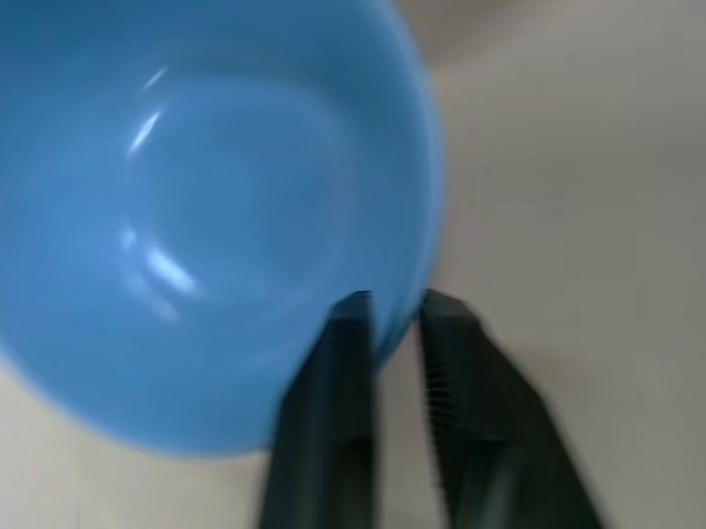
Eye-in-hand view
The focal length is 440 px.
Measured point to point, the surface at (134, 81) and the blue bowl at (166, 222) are 0.044 m apart.
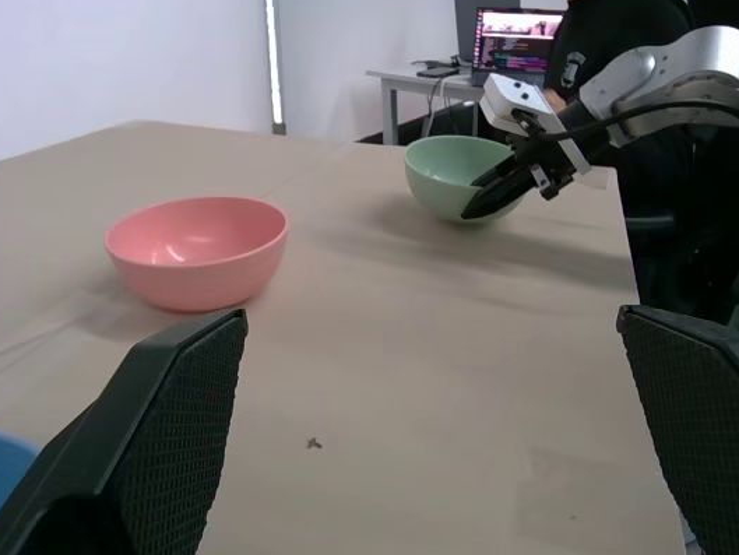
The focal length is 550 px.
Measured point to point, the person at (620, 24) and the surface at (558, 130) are 0.605 m apart.
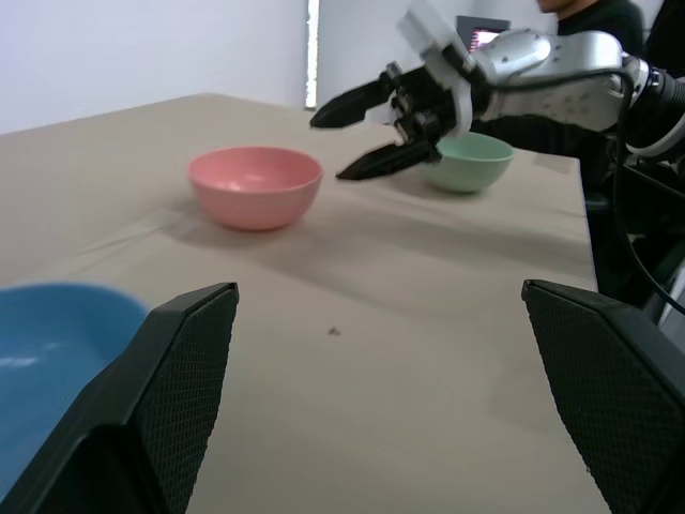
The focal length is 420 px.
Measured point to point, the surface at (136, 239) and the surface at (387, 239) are 0.241 m apart.
